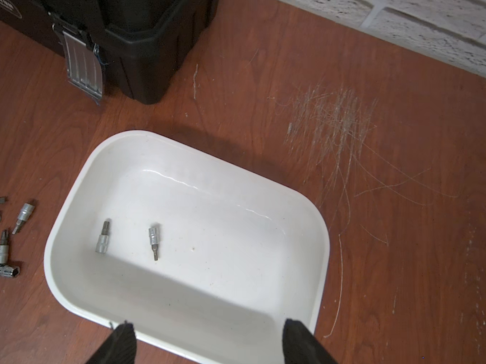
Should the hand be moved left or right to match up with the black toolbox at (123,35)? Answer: It's left for the black toolbox at (123,35).
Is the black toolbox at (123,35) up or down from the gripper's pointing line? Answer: The gripper should go up.
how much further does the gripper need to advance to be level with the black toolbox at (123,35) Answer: Approx. 18.5 cm.
